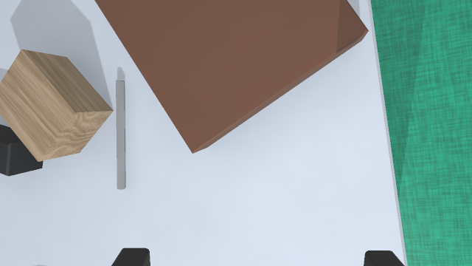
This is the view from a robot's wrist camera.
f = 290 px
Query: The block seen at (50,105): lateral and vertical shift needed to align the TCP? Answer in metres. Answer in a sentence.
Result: The move is 0.131 m left and 0.049 m up.
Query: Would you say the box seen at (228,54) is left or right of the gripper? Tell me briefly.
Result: Left.
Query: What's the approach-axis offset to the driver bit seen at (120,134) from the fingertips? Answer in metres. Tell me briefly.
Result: Approx. 0.111 m.
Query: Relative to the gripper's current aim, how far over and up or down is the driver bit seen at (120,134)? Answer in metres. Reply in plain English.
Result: 0.094 m left and 0.026 m up in the end effector's frame.
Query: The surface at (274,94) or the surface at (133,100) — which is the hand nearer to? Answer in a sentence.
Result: It would be the surface at (274,94).
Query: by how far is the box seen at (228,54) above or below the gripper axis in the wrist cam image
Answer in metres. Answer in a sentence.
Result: Go 0.081 m up.
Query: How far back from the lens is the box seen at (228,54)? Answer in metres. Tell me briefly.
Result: Estimated at 0.164 m.
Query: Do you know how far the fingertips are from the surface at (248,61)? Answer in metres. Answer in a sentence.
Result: I estimate 0.103 m.
